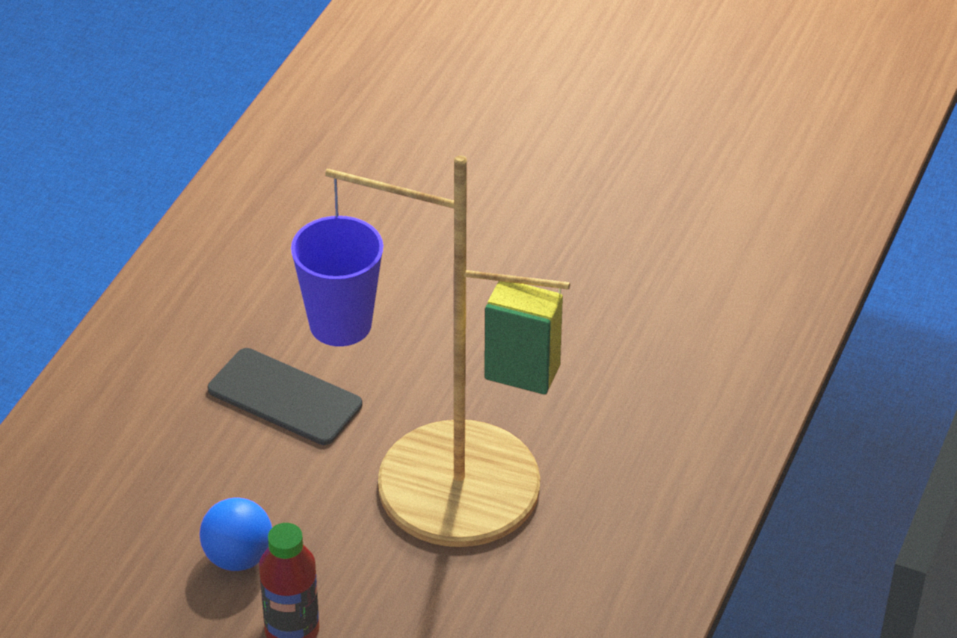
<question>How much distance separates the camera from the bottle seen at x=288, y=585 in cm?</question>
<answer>211 centimetres</answer>
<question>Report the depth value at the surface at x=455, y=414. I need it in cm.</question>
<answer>223 centimetres</answer>
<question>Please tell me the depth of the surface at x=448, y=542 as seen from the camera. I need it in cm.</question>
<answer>225 centimetres</answer>
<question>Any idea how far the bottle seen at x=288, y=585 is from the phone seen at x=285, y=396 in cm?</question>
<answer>32 centimetres</answer>
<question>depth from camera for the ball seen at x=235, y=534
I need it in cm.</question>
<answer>219 centimetres</answer>
